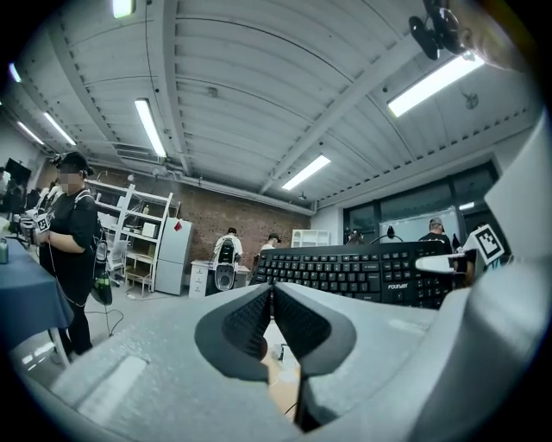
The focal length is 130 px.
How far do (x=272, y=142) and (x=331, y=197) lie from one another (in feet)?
7.896

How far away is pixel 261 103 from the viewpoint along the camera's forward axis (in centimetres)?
134.1

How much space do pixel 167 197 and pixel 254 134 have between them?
2.676 meters

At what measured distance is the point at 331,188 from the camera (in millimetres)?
3174

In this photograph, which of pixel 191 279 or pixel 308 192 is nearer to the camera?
pixel 191 279

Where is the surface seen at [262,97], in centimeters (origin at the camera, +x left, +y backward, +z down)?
(11.6, -126.5, -148.0)

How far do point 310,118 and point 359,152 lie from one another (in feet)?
3.457

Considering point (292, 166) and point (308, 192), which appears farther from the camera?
point (308, 192)

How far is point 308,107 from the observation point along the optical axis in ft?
4.330

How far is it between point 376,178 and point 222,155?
3347 millimetres

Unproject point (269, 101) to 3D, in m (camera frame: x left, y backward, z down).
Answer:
(0.031, -1.303, -1.455)

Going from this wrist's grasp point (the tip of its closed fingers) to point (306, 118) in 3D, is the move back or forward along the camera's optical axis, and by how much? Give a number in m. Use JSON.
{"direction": "forward", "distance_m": 1.367}

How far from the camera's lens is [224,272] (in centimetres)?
205.5

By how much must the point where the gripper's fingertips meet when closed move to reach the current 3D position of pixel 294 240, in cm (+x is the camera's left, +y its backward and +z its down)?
(-63.5, -355.3, 59.6)

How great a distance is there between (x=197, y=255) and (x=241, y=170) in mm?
2304

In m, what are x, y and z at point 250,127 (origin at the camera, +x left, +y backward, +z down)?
(0.328, -1.741, -1.384)

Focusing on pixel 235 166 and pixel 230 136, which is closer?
pixel 230 136

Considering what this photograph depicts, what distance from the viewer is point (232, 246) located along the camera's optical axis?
7.353 ft

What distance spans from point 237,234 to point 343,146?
3.040 m

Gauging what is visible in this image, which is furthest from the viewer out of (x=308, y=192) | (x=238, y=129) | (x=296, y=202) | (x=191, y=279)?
(x=296, y=202)

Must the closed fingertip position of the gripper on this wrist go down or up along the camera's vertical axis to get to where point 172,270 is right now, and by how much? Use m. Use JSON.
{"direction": "down", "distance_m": 0.984}

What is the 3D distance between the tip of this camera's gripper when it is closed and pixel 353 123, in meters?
2.143

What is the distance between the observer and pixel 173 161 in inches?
102.62

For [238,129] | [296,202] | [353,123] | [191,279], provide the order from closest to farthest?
[353,123] < [238,129] < [191,279] < [296,202]

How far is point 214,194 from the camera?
328.0 cm

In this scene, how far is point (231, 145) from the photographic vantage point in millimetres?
2138

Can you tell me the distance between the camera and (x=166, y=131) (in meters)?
1.714
